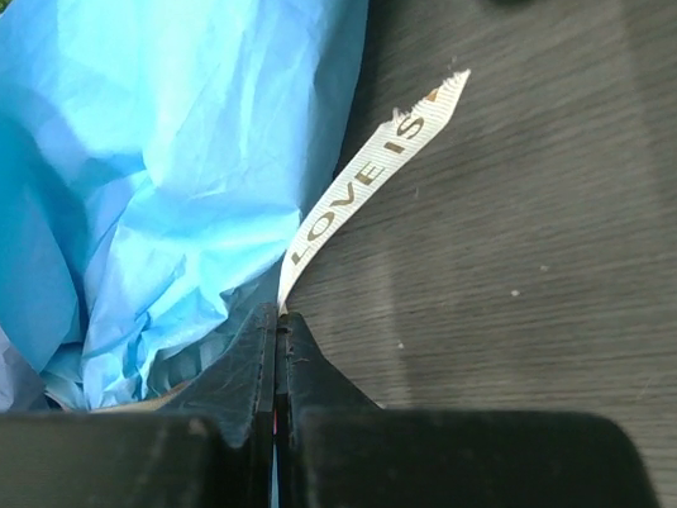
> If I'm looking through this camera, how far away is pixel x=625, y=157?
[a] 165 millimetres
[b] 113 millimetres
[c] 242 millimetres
a
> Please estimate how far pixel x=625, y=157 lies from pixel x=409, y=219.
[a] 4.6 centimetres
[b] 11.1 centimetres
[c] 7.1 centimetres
c
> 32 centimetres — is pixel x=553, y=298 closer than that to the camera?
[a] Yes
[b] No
a
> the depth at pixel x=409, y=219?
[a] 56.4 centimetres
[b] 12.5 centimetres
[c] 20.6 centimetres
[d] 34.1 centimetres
c
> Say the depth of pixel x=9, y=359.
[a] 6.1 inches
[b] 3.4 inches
a
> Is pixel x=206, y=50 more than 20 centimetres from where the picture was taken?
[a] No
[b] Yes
a
